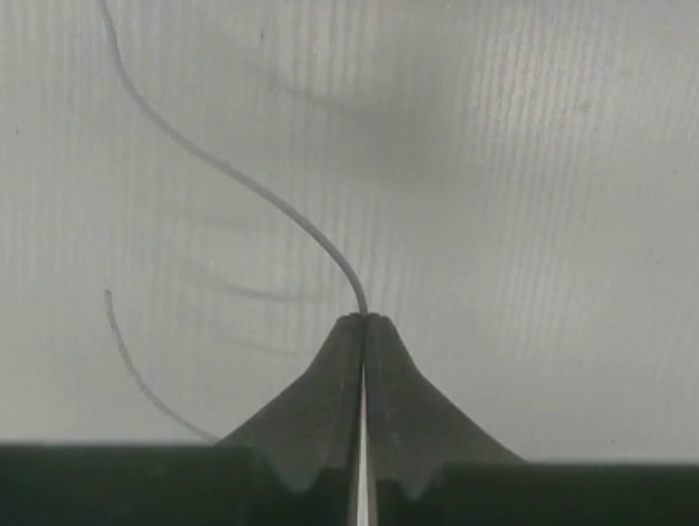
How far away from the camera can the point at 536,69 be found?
226 millimetres

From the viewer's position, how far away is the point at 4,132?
9.60 inches

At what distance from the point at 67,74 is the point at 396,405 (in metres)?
0.19

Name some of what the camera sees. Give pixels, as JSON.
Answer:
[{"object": "thin white wire", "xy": [191, 146]}]

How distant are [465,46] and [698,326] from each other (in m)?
0.14

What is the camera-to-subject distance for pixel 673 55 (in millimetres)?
222

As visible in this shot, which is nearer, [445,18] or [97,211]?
[445,18]

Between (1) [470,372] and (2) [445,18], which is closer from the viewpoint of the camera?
(2) [445,18]

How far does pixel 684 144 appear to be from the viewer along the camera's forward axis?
23.1 centimetres

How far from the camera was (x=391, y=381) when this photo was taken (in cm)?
10.7

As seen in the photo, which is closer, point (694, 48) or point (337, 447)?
point (337, 447)

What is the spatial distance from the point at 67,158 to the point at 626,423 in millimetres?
233

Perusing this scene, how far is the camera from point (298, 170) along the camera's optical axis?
24.2 centimetres

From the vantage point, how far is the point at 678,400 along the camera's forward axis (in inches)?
10.29

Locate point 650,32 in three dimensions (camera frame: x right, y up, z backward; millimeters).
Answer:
(99, 76, -220)

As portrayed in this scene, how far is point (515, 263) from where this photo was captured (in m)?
0.25

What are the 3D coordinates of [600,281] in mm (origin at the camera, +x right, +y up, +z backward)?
(92, -6, -248)

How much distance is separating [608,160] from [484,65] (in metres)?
0.06
